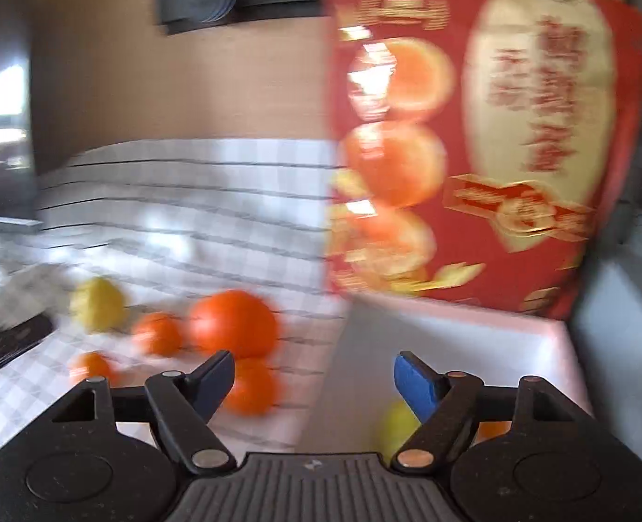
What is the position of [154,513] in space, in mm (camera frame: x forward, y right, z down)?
(36, -24, 36)

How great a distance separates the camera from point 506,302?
0.874 ft

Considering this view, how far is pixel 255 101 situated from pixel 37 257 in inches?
17.12

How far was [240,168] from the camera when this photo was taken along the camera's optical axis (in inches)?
15.89

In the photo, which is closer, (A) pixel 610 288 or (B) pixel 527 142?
(B) pixel 527 142

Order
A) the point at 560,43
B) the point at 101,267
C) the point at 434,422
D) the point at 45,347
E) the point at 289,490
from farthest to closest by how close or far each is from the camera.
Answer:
the point at 101,267, the point at 45,347, the point at 560,43, the point at 434,422, the point at 289,490

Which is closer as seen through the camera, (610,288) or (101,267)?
(610,288)

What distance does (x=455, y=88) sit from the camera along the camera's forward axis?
0.218 metres

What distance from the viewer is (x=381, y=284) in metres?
0.314

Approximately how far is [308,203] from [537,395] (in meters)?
0.354

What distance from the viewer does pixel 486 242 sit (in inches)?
9.97

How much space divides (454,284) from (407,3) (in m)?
0.235

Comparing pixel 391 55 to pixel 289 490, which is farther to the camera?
pixel 391 55

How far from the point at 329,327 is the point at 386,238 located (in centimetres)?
11.5

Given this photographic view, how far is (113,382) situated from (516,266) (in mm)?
363

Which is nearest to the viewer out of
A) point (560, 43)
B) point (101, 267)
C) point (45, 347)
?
point (560, 43)

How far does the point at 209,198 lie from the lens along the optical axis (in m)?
0.416

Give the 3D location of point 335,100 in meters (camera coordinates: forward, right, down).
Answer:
(0.279, 0.013, -0.139)

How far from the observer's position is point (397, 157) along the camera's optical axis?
10.32 inches

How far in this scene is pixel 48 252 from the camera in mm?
435

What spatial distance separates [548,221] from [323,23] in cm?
28.5

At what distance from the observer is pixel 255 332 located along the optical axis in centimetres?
27.7

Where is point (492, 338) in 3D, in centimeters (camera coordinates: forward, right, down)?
(27.5, 15.1, 6.7)
